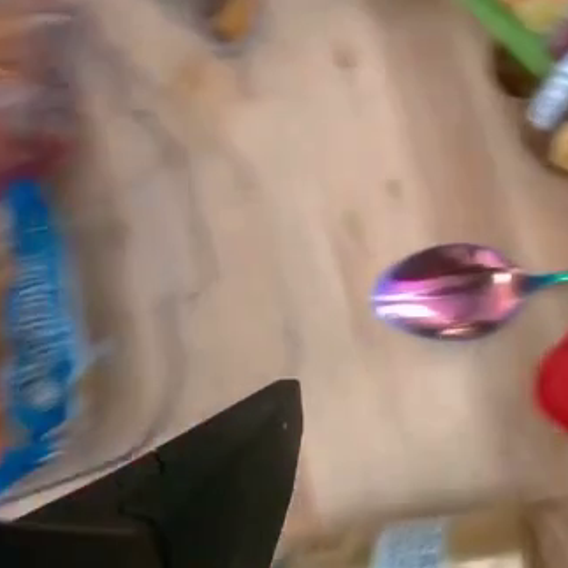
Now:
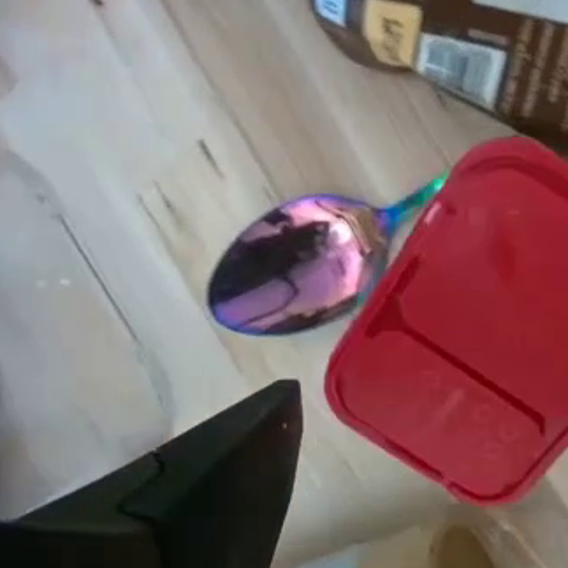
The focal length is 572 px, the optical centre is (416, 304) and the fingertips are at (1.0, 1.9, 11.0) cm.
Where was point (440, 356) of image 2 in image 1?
out of view
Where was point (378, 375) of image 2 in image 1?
out of view
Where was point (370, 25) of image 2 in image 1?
[562, 138]
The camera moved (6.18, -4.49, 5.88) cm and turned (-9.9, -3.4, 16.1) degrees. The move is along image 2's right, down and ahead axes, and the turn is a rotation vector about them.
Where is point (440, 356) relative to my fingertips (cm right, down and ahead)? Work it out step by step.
Match in image 1: out of view, so can't triangulate
Estimated depth ≈ 10.8 cm
Right of the camera = (x - centre x) * depth / focal length = (440 - 416) * 10.8 / 572 = 0.5 cm
Down from the camera = (y - centre y) * depth / focal length = (356 - 304) * 10.8 / 572 = 1.0 cm
From the fingertips = (right, down, depth) - fingertips = (0.5, 1.0, 10.8) - (1.0, 1.9, 11.0) = (-0.5, -0.9, -0.2) cm
Would closing now pinch that exact spot? yes
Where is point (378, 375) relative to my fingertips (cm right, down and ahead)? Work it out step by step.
Match in image 1: out of view, so can't triangulate
Estimated depth ≈ 11.3 cm
Right of the camera = (x - centre x) * depth / focal length = (378 - 416) * 11.3 / 572 = -0.8 cm
Down from the camera = (y - centre y) * depth / focal length = (375 - 304) * 11.3 / 572 = 1.4 cm
From the fingertips = (right, down, depth) - fingertips = (-0.8, 1.4, 11.3) - (1.0, 1.9, 11.0) = (-1.8, -0.5, 0.3) cm
Would closing now pinch that exact spot? yes
